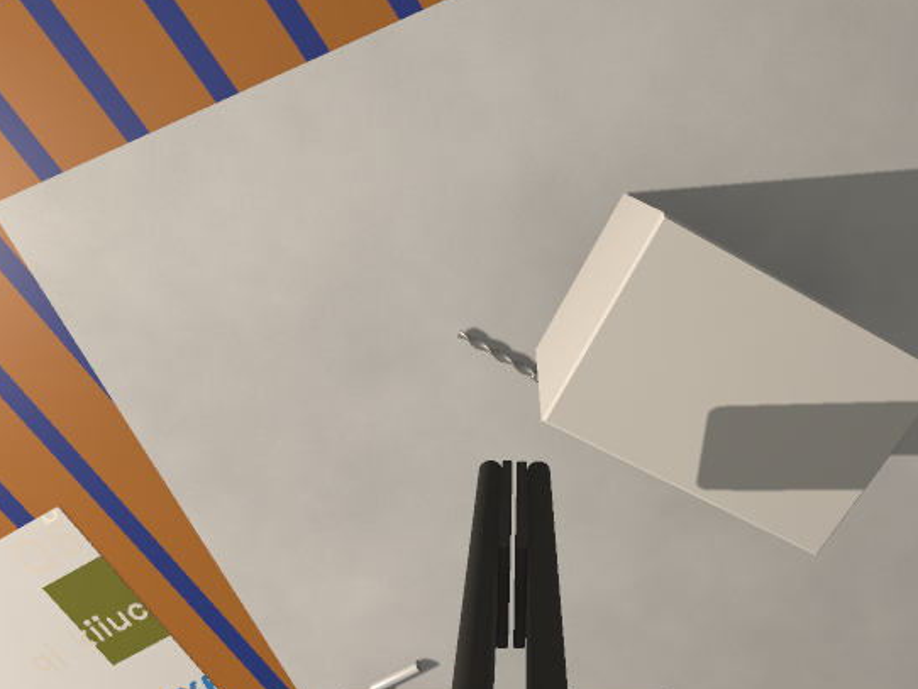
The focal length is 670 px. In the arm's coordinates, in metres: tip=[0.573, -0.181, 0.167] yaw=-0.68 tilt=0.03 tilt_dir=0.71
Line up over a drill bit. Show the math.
Drill bit: pixel (500, 356)
Spot straight below the gripper: (515, 374)
Gap right in the picture ≈ -0.006 m
Gap up in the picture ≈ 0.007 m
Picture right, in the arm's axes = (cos(yaw), sin(yaw)) = (cos(-0.68), sin(-0.68)) = (0.778, -0.629)
Picture up, in the arm's axes = (-sin(yaw), cos(yaw)) = (0.629, 0.778)
Move = gap right × picture right + gap up × picture up = -0.006 × (0.778, -0.629) + 0.007 × (0.629, 0.778) = (0.000, 0.009) m
New position = tip + move = (0.573, -0.181) + (0.000, 0.009) = (0.573, -0.172) m
Length of the move = √(0.000² + 0.009²) = 0.009 m
Lined up before the move (within 0.02 m)? 0.009 < 0.02, so yes
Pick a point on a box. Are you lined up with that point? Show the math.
Box: pixel (725, 378)
Spot straight below the gripper: (515, 374)
Gap right in the picture ≈ 0.051 m
Gap up in the picture ≈ 0.022 m
Picture right, in the arm's axes = (cos(yaw), sin(yaw)) = (cos(-0.68), sin(-0.68)) = (0.778, -0.629)
Picture up, in the arm's axes = (-sin(yaw), cos(yaw)) = (0.629, 0.778)
Move = gap right × picture right + gap up × picture up = 0.051 × (0.778, -0.629) + 0.022 × (0.629, 0.778) = (0.054, -0.015) m
New position = tip + move = (0.573, -0.181) + (0.054, -0.015) = (0.627, -0.196) m
Length of the move = √(0.054² + (-0.015)²) = 0.056 m
Lined up (within 0.02 m)? 0.056 ≥ 0.02, so no
